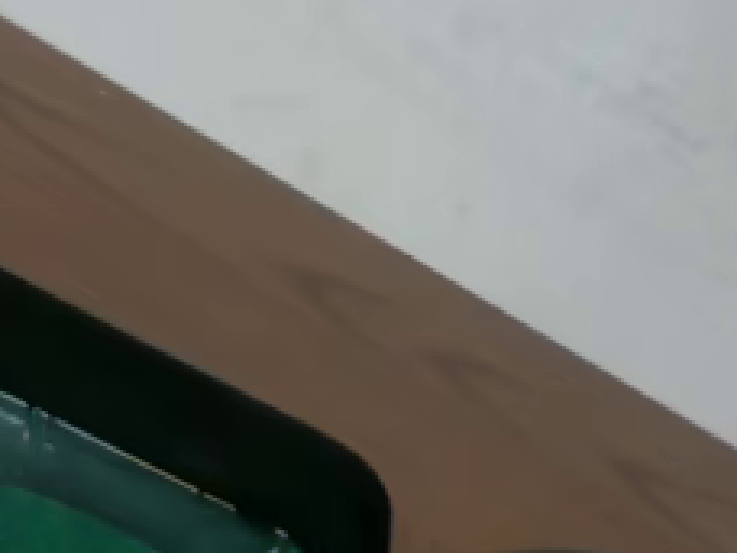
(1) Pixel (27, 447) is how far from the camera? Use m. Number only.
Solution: 0.347
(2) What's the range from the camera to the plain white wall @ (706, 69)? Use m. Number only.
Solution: 0.553
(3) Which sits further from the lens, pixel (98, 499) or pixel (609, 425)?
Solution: pixel (609, 425)
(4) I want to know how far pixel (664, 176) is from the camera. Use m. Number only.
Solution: 0.580
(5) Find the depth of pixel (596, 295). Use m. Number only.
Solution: 0.617
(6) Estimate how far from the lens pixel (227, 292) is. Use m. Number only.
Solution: 0.487
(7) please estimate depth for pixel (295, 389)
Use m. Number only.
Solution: 0.454
